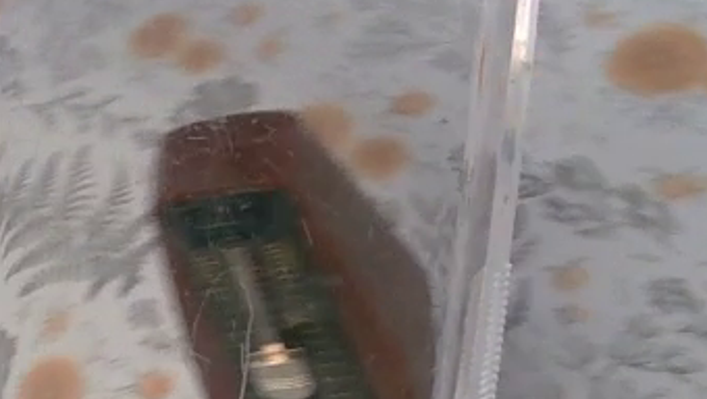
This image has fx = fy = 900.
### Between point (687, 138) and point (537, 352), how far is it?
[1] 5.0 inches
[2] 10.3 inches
1

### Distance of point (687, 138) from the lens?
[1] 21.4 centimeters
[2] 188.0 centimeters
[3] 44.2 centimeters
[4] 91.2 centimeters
3

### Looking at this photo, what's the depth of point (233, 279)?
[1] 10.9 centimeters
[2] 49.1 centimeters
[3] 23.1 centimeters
3

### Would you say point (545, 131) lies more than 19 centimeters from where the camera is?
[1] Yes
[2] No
1

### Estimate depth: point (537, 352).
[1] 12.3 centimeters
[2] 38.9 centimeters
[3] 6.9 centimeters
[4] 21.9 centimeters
2

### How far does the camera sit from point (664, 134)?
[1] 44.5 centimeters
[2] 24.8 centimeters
1

